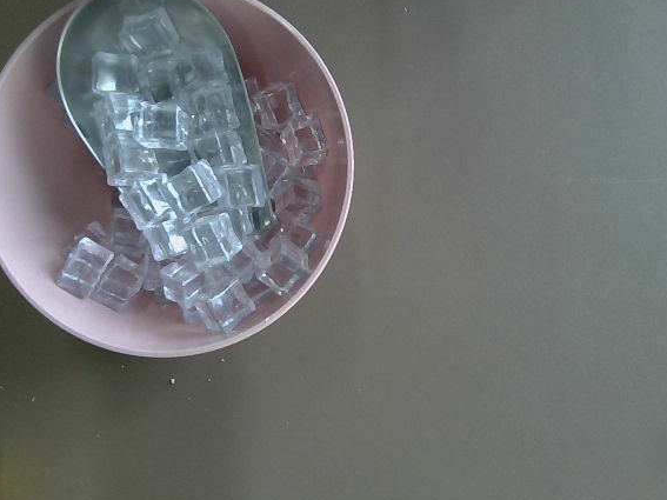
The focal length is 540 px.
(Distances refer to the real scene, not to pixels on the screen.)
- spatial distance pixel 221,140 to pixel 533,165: 21.8 centimeters
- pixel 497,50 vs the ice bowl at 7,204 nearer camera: the ice bowl at 7,204
